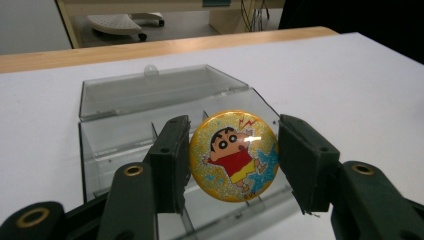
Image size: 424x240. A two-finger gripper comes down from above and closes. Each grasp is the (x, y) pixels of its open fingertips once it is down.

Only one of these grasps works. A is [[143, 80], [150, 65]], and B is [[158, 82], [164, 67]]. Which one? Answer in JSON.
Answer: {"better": "A", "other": "slips"}

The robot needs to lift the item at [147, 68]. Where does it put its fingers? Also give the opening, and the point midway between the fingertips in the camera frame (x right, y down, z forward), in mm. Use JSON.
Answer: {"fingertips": [[138, 80], [161, 66]], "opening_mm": 48, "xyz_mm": [-93, -70, 326]}

